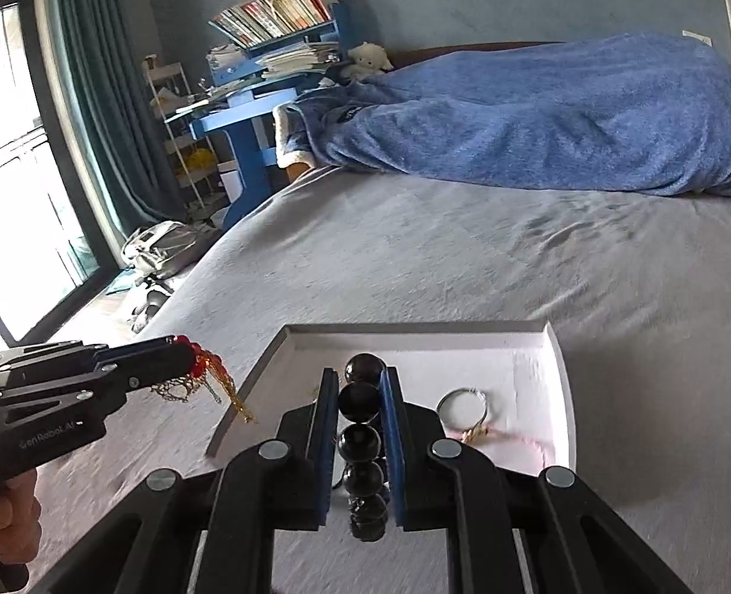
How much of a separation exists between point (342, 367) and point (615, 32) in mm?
1721

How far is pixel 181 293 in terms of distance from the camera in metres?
0.59

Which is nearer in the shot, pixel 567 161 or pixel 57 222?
pixel 567 161

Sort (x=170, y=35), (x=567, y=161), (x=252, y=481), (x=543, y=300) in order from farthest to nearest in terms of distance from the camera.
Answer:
(x=170, y=35)
(x=567, y=161)
(x=543, y=300)
(x=252, y=481)

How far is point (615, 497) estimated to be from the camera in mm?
199

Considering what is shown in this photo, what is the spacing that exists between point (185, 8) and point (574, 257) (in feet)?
7.76

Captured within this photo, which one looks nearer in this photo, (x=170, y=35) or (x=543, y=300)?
(x=543, y=300)

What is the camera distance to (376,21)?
1.32m

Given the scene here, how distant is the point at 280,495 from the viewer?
0.217 feet

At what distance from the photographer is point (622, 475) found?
0.21 metres

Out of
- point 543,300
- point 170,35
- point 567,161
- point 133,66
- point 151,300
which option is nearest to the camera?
point 543,300

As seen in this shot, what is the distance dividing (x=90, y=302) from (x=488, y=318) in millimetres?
2019

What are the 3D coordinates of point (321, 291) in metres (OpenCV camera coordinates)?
(-0.063, -0.007, 0.526)

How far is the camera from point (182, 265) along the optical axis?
4.847 ft

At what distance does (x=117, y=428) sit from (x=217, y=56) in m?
1.83

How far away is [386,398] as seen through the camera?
10.1cm

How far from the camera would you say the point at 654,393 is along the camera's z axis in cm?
25.9

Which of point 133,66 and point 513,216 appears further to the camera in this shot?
point 133,66

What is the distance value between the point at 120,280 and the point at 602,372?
2.01 meters

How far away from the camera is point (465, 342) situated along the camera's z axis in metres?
0.36

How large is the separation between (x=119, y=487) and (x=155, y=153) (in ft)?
6.50

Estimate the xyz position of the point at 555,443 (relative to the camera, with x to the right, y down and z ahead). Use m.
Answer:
(0.156, 0.120, 0.253)

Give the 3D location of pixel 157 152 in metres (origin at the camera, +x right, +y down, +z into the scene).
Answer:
(-1.177, -0.822, 1.712)
